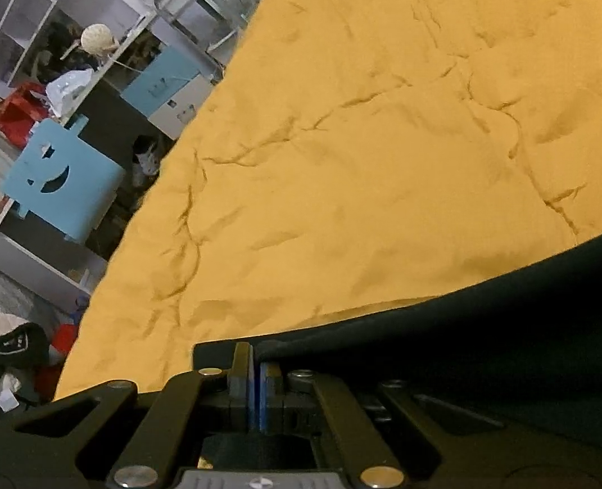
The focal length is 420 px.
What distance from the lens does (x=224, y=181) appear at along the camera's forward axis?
0.492 metres

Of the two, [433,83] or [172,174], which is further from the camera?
[172,174]

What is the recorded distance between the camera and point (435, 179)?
12.56 inches

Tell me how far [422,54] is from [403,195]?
21.5 cm

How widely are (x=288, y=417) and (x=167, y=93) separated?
184.6 cm

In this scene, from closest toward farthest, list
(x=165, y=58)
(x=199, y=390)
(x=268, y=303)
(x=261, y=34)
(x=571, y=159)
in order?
(x=199, y=390)
(x=571, y=159)
(x=268, y=303)
(x=261, y=34)
(x=165, y=58)

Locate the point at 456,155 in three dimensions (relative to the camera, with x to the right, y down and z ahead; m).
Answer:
(0.126, -0.072, 0.320)

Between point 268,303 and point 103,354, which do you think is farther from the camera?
point 103,354

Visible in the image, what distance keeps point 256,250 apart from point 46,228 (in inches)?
62.57

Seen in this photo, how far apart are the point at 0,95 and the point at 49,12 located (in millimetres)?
711

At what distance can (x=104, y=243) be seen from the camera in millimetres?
1810

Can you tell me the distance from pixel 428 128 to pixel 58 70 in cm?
241.7

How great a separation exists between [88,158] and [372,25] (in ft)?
4.256

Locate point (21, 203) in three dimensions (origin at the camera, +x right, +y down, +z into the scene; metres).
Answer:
(-1.035, -0.160, 1.312)

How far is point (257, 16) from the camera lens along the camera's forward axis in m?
0.770

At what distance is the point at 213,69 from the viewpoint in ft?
5.131

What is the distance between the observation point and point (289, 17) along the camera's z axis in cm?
68.2

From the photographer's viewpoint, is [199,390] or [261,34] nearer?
[199,390]

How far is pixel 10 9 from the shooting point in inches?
58.95

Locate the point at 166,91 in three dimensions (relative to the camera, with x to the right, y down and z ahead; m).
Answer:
(-0.577, -0.676, 1.697)

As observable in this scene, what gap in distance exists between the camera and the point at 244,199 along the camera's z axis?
17.92 inches

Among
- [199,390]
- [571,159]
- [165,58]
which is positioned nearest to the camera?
[199,390]

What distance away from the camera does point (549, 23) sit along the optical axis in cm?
33.0
